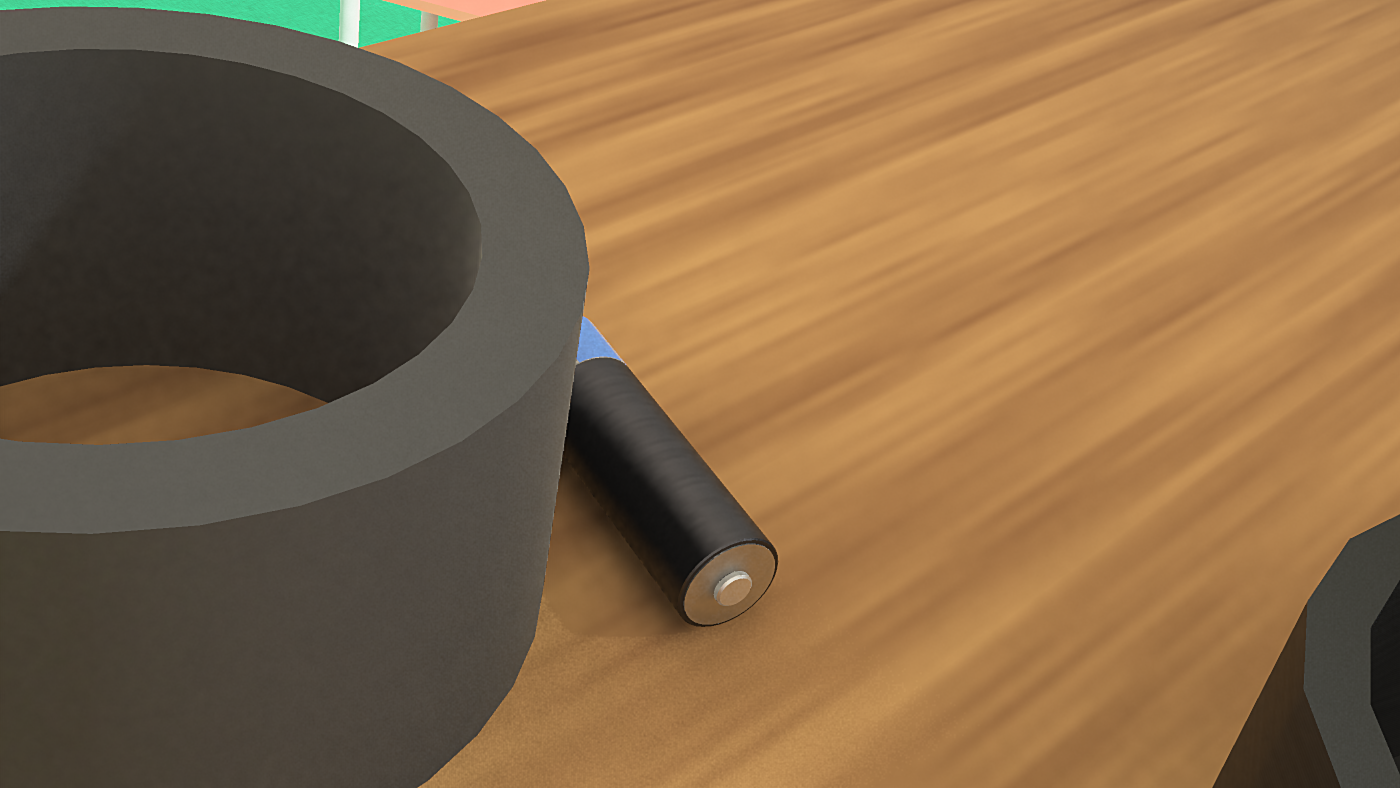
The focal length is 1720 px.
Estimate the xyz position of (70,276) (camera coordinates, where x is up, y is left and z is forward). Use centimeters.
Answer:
(1.5, 8.3, 22.5)

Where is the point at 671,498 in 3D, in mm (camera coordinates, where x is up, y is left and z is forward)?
(-13, 4, 212)

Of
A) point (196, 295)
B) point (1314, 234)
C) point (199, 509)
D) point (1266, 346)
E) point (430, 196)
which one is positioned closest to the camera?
point (199, 509)

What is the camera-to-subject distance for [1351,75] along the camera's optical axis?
39.0 cm

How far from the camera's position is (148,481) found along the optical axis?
0.15 m

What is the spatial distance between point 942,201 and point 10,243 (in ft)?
0.53

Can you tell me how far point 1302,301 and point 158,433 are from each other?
0.20 metres

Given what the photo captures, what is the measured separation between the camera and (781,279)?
0.924ft

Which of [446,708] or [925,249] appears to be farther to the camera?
[925,249]

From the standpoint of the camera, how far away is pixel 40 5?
222.2cm

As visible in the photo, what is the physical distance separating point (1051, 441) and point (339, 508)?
0.14m

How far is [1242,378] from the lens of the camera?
280 mm

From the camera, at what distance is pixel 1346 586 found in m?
0.17

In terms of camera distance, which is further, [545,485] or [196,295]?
[196,295]

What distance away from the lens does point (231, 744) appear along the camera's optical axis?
163 mm

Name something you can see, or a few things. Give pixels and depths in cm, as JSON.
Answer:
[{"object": "battery", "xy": [662, 492], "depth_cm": 21.3}]

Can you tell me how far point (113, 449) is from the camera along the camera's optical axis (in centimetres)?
15.1
